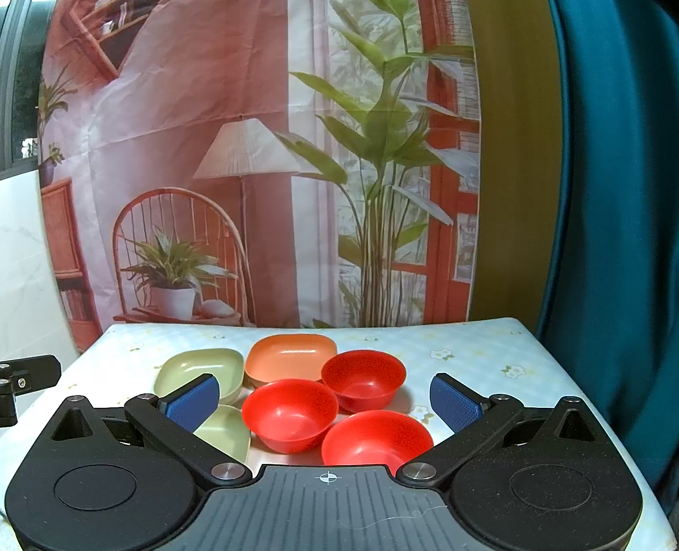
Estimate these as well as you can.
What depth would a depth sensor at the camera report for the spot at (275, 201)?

Around 66.3cm.

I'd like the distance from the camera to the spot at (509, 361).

Around 51.3cm.

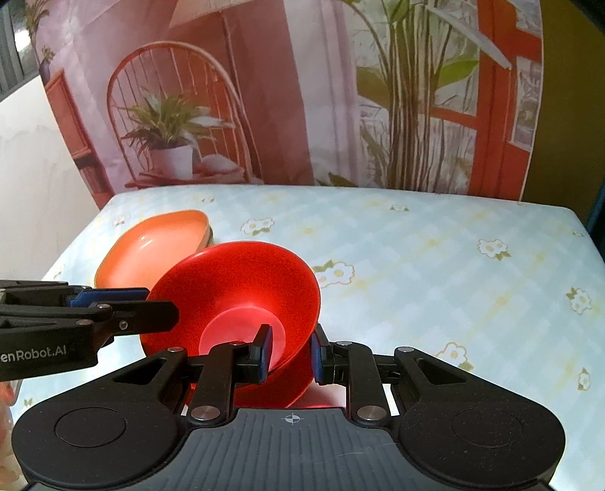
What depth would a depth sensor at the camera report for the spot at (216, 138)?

Around 51.3cm.

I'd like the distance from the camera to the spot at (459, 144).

Around 35.0cm.

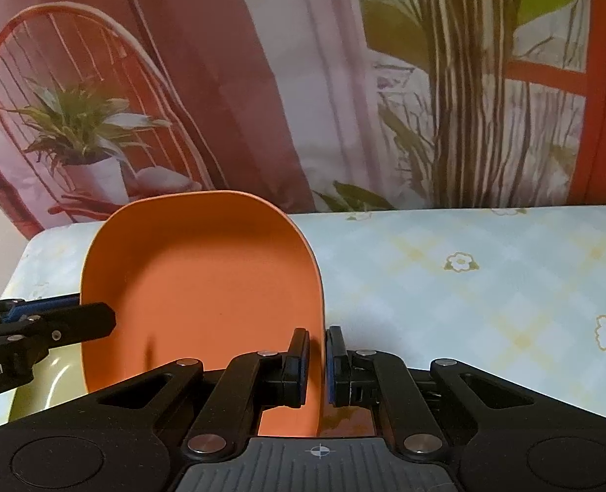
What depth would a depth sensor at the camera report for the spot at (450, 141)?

Around 31.3cm.

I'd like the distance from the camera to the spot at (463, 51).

Around 24.1cm.

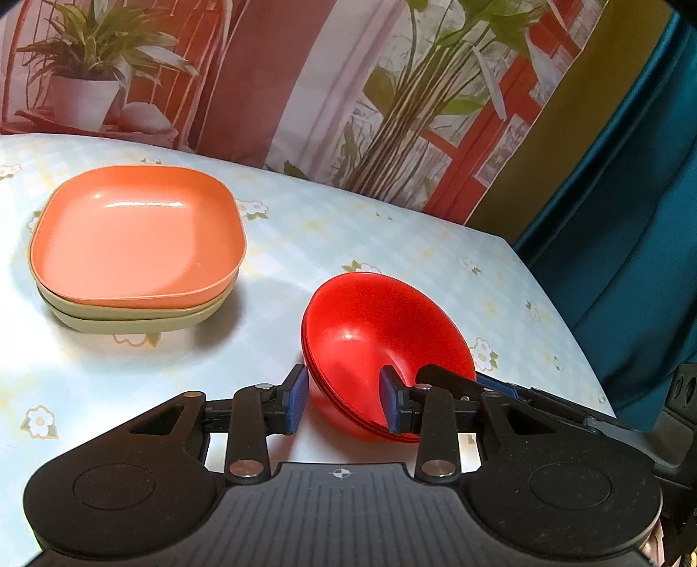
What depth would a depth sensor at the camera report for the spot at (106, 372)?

Around 14.2cm.

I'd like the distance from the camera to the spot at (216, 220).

Around 22.7cm.

